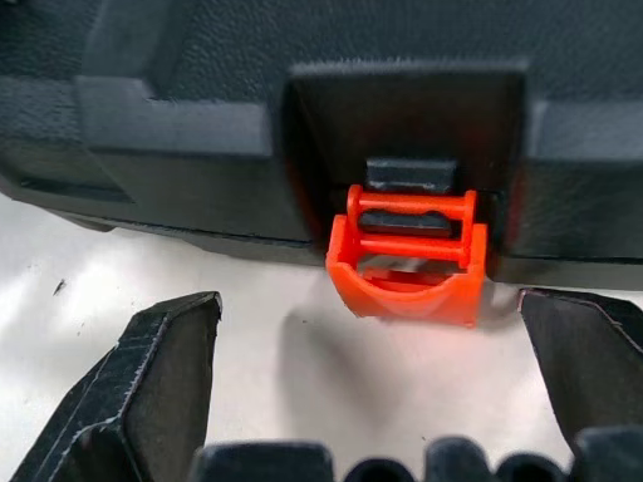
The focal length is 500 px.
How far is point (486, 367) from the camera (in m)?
0.11
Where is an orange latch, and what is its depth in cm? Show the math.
Pixel: (383, 293)
Edges: (330, 245), (484, 259)
Span in pixels = √((484 − 330)² + (259 − 245)²) = 155 px
Real span ≈ 2.8 cm
Depth = focal length × real span / span in pixels = 500 × 2.8 / 155 = 9.0 cm
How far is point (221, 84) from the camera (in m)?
0.08
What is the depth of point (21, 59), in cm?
9.2
